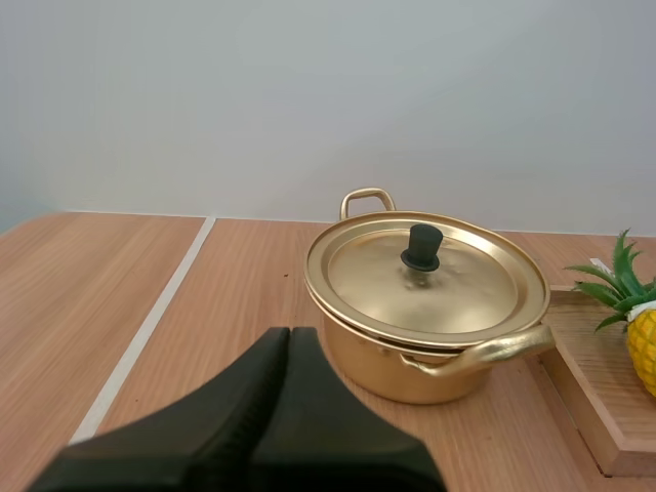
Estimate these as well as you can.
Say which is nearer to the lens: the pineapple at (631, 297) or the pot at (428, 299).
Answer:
Closer: the pot
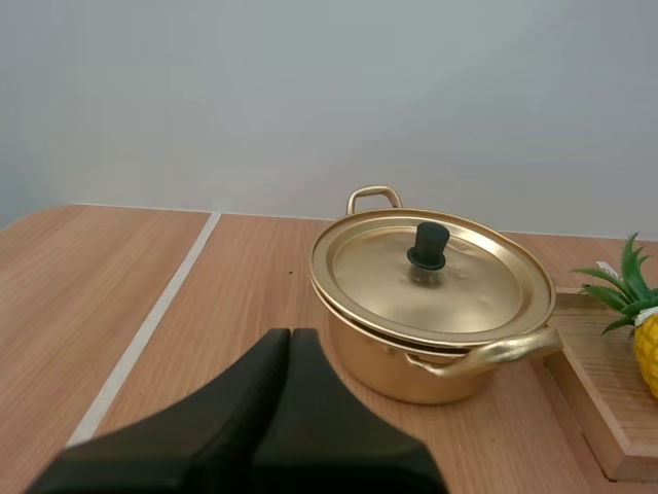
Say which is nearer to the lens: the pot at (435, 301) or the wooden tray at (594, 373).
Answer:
Closer: the pot
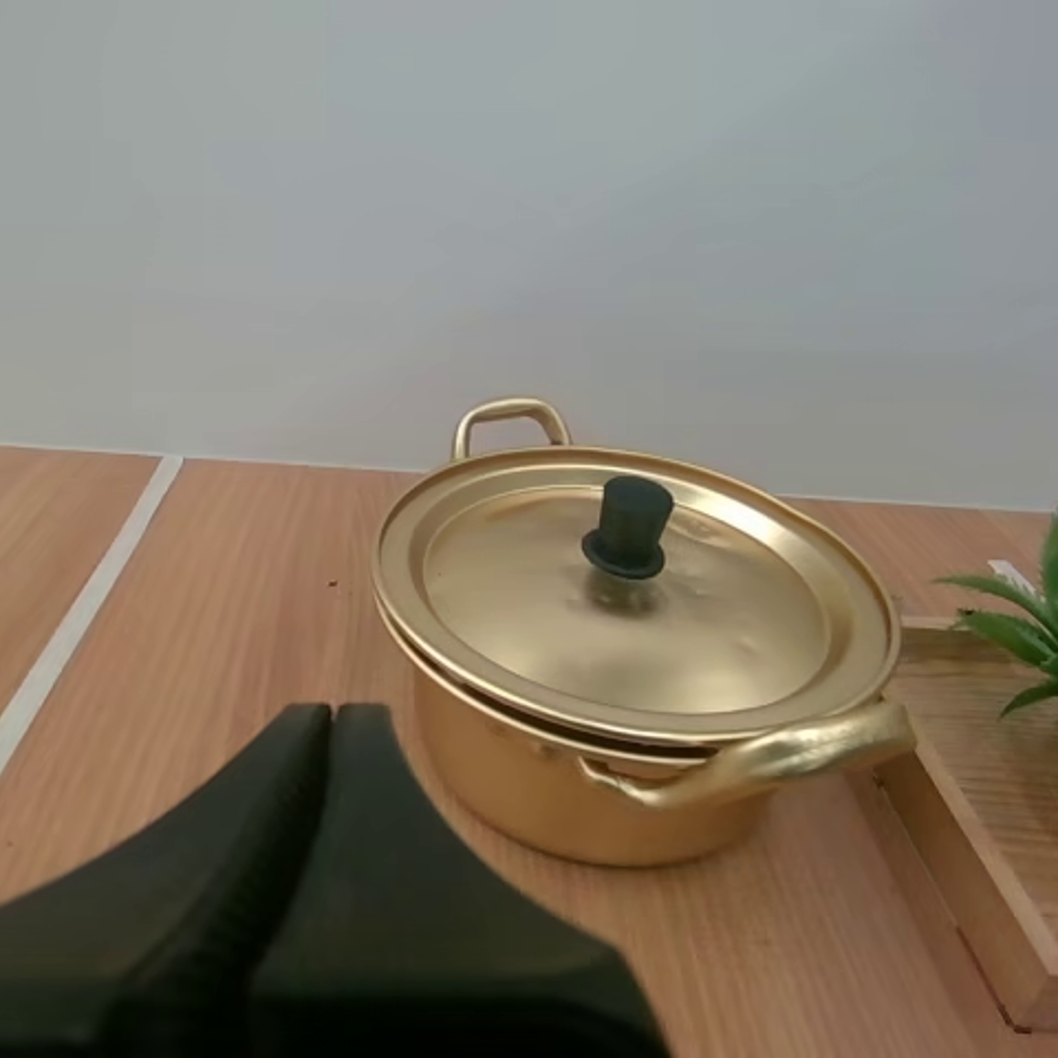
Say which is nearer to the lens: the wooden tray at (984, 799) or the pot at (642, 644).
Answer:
Closer: the pot
